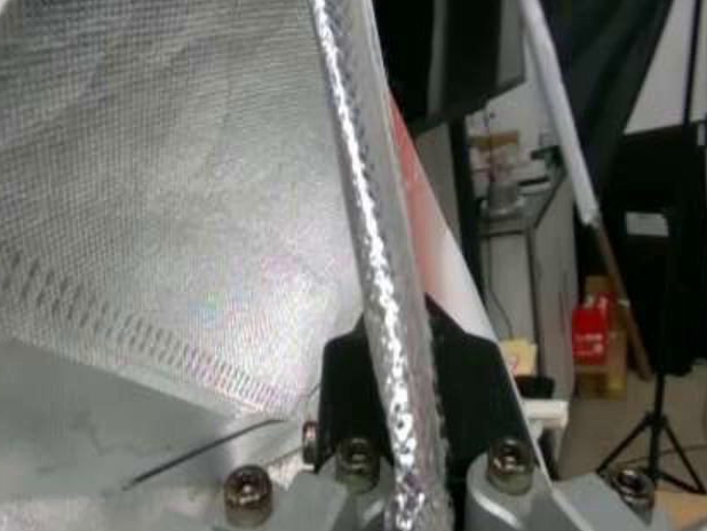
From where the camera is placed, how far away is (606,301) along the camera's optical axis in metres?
2.566

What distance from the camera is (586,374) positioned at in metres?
2.440

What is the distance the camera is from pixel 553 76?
111.8cm

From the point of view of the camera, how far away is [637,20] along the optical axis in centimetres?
112.5

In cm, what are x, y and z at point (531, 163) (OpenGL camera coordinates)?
(72.6, 31.3, -229.1)

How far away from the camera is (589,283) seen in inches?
104.11

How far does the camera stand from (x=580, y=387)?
2.463m

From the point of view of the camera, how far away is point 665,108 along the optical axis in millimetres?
2347

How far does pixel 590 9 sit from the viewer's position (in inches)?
44.39

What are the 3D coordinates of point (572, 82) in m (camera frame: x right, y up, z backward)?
(0.441, 0.275, -1.131)

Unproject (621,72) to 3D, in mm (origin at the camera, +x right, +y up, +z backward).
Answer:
(539, 290, -1128)

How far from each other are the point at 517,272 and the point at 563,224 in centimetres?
65.2

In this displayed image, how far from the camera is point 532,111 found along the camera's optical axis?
247.1cm
